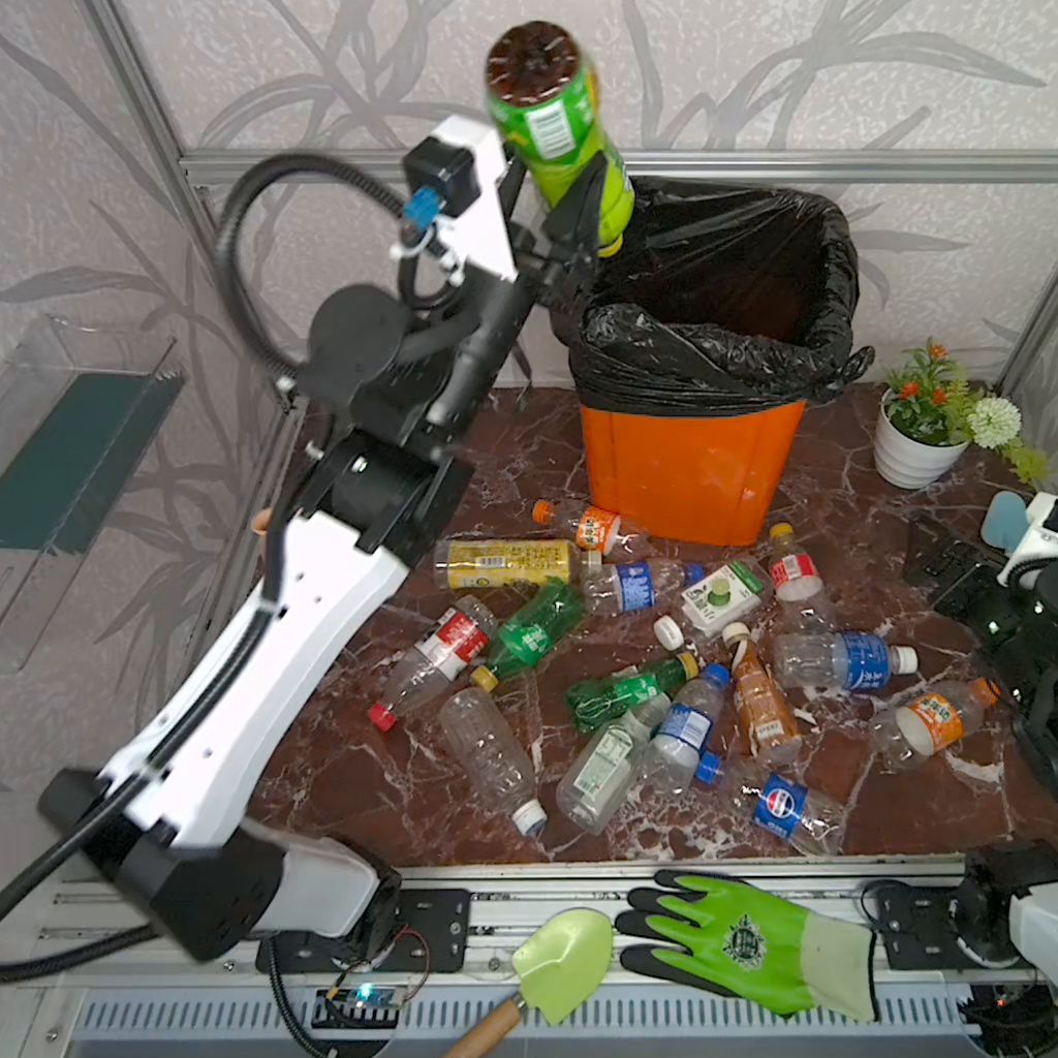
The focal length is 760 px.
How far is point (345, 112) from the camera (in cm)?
93.0
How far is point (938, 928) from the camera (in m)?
0.747
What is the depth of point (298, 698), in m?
0.437
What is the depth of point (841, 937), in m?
0.741
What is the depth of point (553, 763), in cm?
85.4
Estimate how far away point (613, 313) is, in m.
0.743
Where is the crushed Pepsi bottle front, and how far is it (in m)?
(795, 813), 0.771 m
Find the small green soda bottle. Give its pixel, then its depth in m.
(590, 704), 0.837 m
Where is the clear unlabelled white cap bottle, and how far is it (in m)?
(487, 746), 0.816 m
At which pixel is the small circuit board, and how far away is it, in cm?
(339, 1009), 73.3 cm
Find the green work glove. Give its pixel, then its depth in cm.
(732, 937), 73.2 cm
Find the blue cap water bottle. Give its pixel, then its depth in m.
(672, 755), 0.817 m
